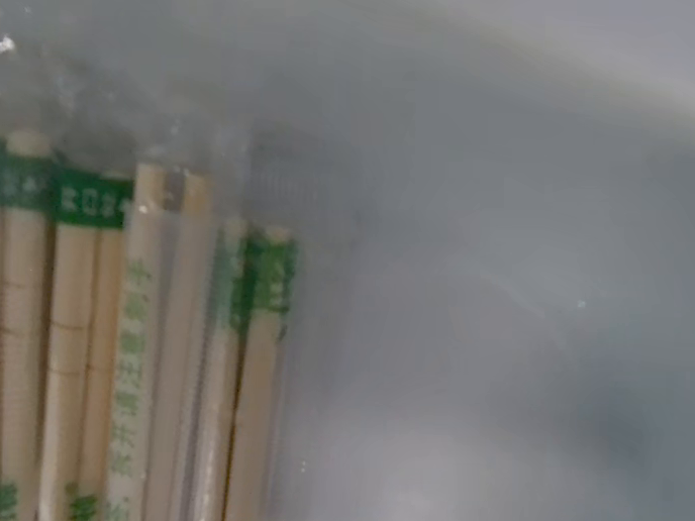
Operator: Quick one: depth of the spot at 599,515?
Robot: Approx. 11.1cm
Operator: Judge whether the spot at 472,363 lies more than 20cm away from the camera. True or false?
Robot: False
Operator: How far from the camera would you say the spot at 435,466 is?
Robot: Approx. 10.7cm
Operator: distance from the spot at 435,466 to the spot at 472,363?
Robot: Approx. 1.7cm
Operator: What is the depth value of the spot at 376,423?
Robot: Approx. 10.6cm
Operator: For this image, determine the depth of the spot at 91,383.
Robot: Approx. 9.8cm
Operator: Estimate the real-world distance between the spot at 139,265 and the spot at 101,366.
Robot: Approx. 1.6cm
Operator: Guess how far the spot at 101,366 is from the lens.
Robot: Approx. 9.7cm
